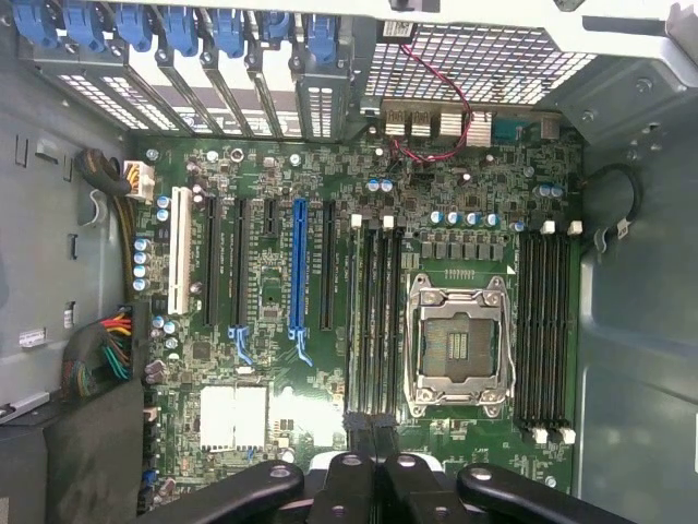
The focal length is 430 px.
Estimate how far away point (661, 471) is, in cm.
24.1
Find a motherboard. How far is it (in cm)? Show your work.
Location: (323, 283)
Edge pixels: (154, 320), (576, 310)
Apparent size = sqrt((576 - 154)^2 + (320 - 310)^2) = 422 px
Physical size ≈ 30.6 cm
Distance = focal length * physical size / apparent size = 430 * 30.6 / 422 = 31.2 cm
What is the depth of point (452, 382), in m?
0.309
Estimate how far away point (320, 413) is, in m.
0.310
